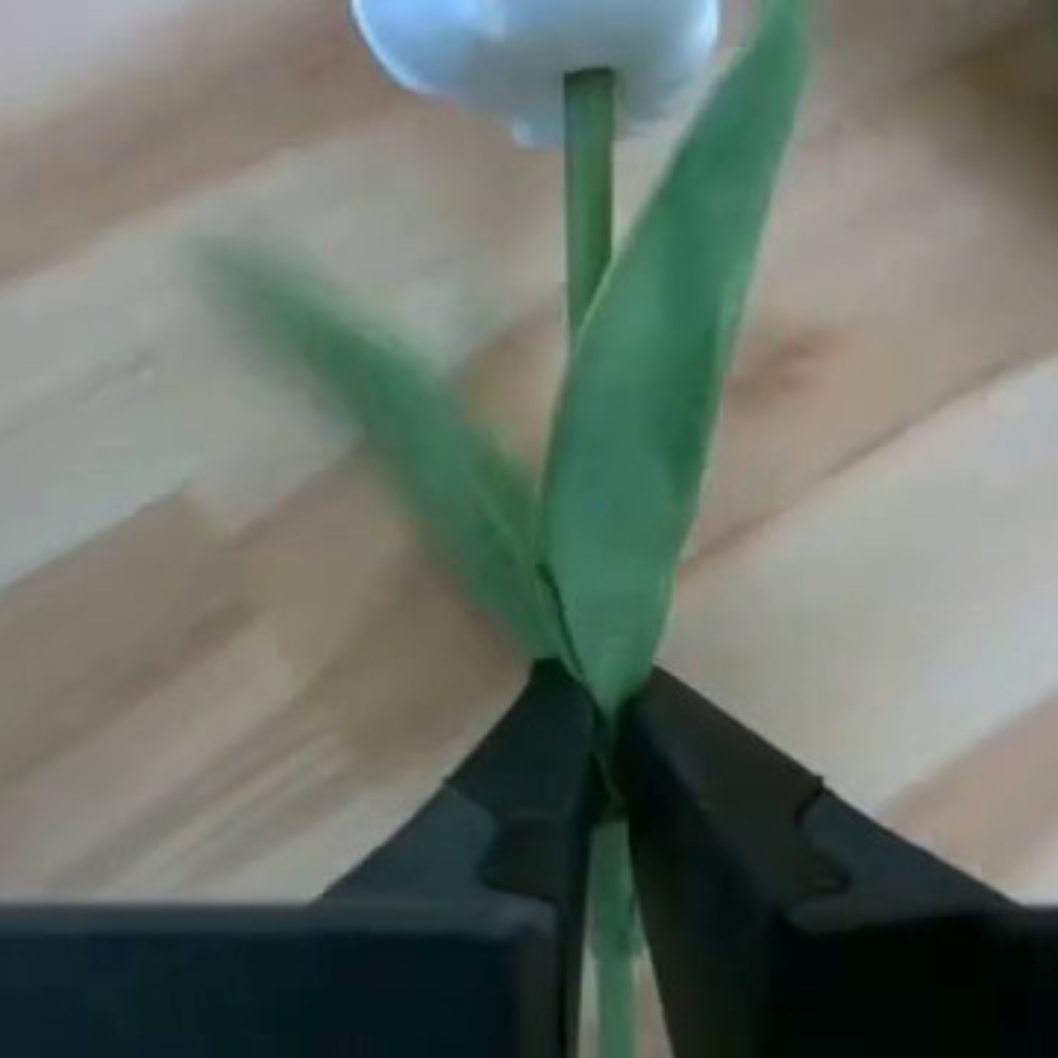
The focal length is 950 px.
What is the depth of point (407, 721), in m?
0.122
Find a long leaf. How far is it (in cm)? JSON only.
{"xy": [639, 407], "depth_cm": 9.9}
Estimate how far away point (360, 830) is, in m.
0.123
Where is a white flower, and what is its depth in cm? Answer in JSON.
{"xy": [483, 54], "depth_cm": 9.4}
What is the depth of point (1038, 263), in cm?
13.2
